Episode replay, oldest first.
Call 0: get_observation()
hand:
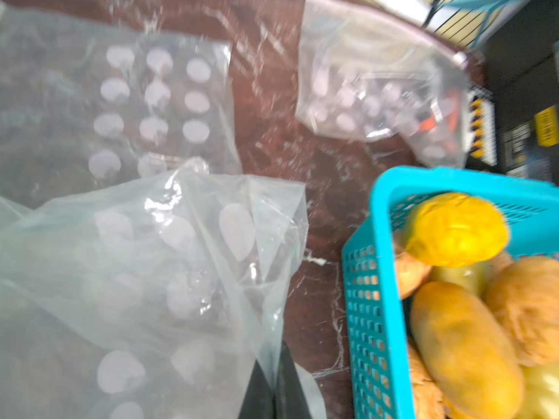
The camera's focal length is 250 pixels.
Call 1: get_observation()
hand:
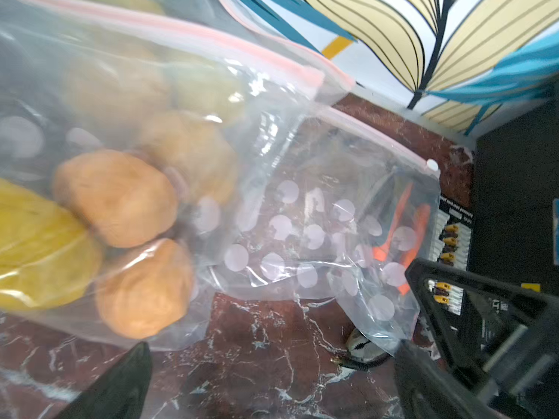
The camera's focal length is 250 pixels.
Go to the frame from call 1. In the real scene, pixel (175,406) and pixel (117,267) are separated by 6 in, point to point.
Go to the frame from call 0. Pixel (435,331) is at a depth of 7 in.
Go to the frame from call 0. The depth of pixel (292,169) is 11 in.
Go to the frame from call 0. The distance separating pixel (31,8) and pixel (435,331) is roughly 18 in.
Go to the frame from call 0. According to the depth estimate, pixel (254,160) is 11 in from the camera.
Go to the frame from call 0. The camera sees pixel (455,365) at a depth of 7 in.
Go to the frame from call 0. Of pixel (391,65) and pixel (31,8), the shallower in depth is pixel (31,8).
